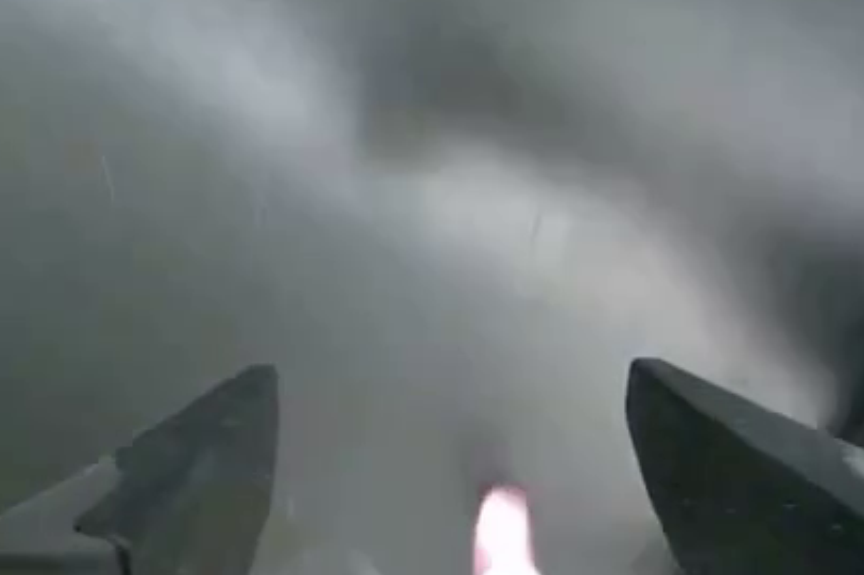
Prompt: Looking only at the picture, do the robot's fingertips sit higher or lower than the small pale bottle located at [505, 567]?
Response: Higher.

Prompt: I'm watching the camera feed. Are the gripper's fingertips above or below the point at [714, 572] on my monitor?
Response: Above.

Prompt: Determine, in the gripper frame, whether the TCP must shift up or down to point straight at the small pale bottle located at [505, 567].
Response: Down.

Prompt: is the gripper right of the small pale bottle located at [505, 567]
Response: No.

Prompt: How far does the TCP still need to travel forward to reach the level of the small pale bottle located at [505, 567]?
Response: 13.0 centimeters.

